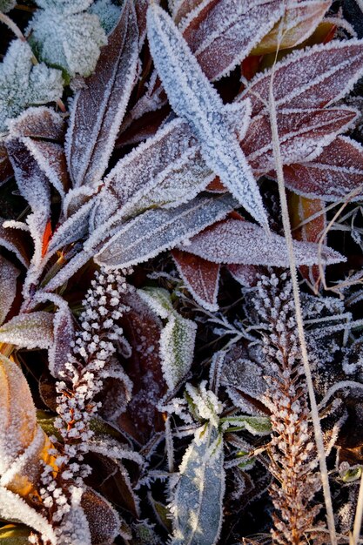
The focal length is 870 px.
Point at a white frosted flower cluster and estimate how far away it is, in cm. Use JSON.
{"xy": [84, 386], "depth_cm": 22.9}
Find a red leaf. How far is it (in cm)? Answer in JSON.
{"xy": [252, 245], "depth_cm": 23.9}
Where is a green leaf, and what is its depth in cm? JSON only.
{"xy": [172, 336], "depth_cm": 24.2}
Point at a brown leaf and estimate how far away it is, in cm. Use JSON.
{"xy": [142, 371], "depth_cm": 25.2}
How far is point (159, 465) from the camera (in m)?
0.253
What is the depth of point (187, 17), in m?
0.231
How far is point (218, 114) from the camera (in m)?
0.229
